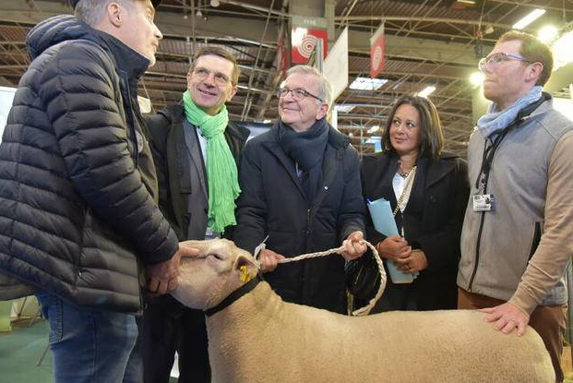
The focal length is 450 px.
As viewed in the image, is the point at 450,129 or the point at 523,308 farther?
the point at 450,129

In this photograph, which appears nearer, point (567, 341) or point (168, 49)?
point (567, 341)

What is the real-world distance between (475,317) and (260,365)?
0.85m

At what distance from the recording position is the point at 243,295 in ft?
5.36

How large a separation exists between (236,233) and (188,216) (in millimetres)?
243

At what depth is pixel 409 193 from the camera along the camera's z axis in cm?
243

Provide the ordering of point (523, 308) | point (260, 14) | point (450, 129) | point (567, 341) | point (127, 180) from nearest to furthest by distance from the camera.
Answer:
point (127, 180), point (523, 308), point (567, 341), point (260, 14), point (450, 129)

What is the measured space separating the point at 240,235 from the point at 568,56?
6483 mm

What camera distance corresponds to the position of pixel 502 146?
6.72 ft

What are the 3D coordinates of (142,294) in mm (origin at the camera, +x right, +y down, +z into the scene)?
(-502, 360, 1561)

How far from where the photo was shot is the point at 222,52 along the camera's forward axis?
7.61ft

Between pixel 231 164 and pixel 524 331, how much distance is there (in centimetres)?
146

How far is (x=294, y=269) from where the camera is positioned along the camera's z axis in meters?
2.16

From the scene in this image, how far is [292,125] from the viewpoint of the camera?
228 centimetres

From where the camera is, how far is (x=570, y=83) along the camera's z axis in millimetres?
6379

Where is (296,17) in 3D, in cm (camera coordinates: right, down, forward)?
(13, -217, 553)

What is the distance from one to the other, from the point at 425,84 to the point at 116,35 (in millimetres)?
15489

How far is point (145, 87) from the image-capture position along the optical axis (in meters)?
15.4

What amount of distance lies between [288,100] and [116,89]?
97cm

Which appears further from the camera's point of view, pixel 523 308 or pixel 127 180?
pixel 523 308

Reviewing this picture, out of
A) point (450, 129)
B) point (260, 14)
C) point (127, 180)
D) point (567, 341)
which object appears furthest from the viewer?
point (450, 129)

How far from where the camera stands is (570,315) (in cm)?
501

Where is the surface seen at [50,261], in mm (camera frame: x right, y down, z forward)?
(-678, 201, 1287)
